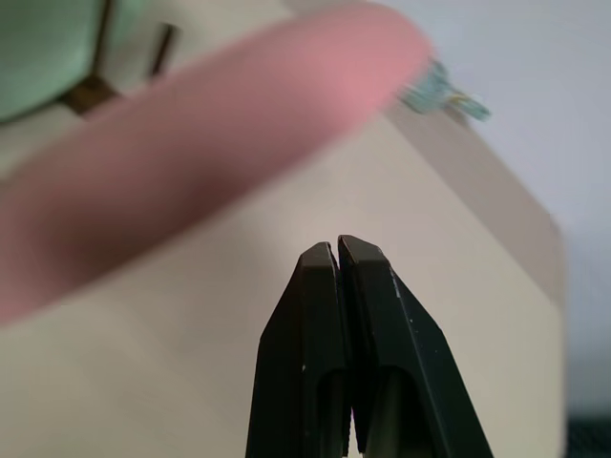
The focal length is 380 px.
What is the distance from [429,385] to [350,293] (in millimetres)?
23

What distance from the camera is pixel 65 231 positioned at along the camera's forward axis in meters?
0.08

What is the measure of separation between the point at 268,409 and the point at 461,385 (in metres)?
0.03

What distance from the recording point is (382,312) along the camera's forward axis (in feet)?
0.22

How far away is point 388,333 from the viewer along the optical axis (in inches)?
2.46

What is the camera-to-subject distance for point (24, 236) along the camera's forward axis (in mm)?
85

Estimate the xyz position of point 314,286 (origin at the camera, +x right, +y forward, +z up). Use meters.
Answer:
(0.003, 0.073, -0.011)

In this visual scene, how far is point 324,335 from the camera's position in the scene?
6.3 centimetres

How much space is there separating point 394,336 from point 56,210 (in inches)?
2.98

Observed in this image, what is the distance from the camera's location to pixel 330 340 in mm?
62

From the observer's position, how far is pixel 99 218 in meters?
0.08

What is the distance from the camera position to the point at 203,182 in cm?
7.6

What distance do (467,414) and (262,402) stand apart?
31 mm

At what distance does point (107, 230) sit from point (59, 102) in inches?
8.17

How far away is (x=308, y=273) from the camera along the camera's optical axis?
0.08 meters

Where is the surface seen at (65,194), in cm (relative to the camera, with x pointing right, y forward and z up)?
(-5.2, 8.3, 0.8)

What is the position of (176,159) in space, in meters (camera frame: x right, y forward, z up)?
(-0.026, 0.079, 0.015)
